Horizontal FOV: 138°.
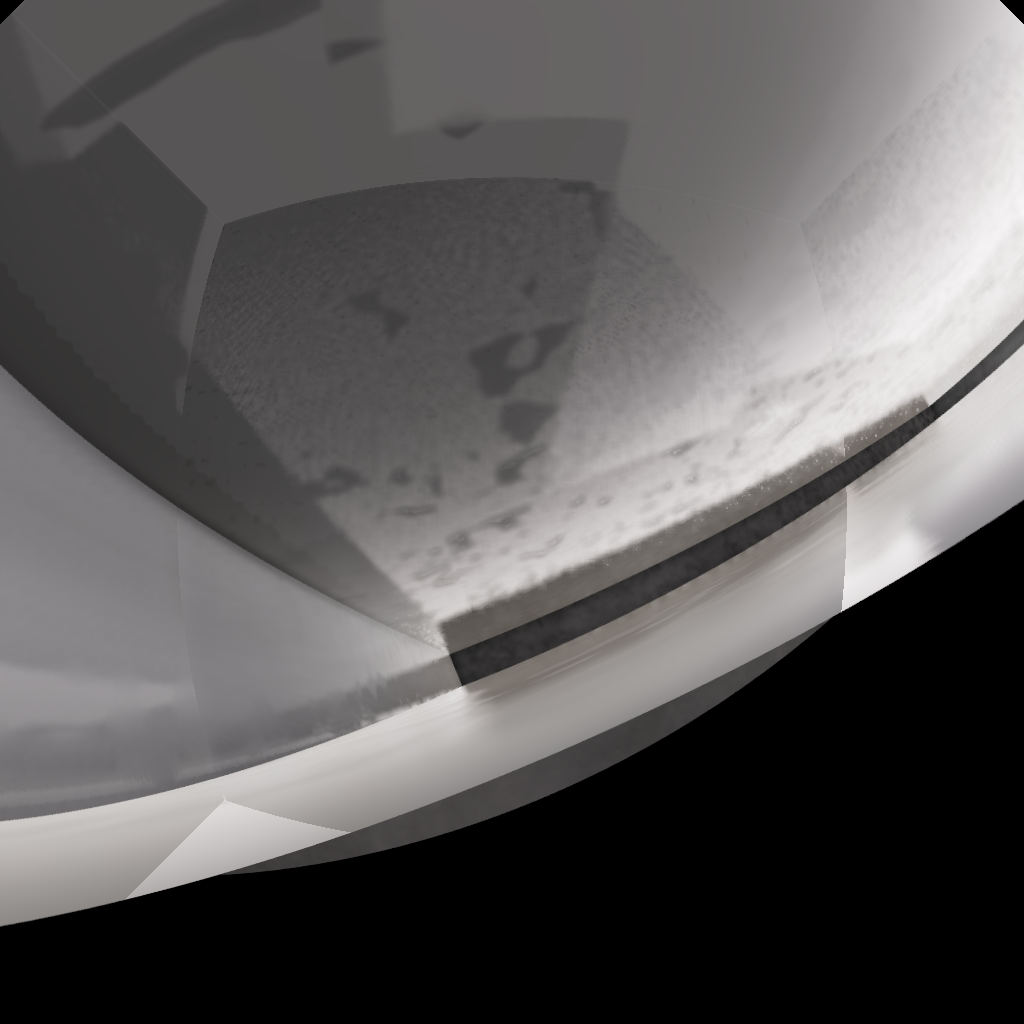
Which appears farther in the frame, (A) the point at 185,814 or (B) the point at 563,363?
(B) the point at 563,363

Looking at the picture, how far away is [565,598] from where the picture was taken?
0.810m

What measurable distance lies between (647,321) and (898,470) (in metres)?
0.088

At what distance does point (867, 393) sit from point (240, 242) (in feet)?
1.907

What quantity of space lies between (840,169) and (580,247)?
0.322 feet

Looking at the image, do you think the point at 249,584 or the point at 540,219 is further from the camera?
the point at 249,584

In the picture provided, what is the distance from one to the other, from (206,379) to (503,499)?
0.505ft

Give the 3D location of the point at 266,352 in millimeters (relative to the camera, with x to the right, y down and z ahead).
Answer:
(-53, -35, 77)

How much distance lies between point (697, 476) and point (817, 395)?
0.433 feet

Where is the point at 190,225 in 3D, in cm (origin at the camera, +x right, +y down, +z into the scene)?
(-5.3, -4.7, 4.4)

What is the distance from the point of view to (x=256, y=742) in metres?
0.098

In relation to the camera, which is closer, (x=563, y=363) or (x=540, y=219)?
(x=540, y=219)

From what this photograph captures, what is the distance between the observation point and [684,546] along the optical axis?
951 millimetres

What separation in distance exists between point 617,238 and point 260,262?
0.080 metres

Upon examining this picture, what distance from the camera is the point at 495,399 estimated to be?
0.132 meters

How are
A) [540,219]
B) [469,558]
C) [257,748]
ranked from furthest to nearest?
[469,558]
[257,748]
[540,219]

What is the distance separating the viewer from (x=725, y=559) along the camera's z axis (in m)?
1.048

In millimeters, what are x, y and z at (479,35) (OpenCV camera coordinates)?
(-5, -72, 35)

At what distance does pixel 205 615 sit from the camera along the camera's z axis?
101 millimetres

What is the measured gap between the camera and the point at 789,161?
0.070 m

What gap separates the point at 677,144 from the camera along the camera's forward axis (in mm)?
63

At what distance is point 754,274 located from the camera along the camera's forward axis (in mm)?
116

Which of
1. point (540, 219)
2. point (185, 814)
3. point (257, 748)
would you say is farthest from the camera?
point (257, 748)
